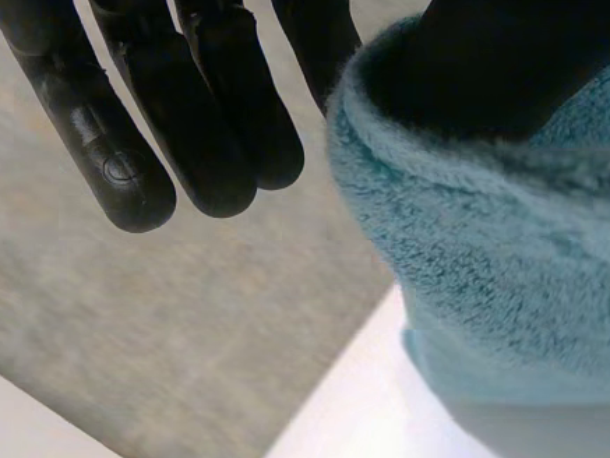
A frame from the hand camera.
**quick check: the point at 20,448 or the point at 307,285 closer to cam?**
the point at 20,448

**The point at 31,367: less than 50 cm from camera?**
no

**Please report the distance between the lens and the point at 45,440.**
about 57.4 cm

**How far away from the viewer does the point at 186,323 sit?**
about 65.0 cm

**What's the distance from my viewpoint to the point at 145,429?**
about 65.4 cm

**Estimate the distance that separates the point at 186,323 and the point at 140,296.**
about 6.3 cm

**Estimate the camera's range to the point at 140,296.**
about 64.0 cm

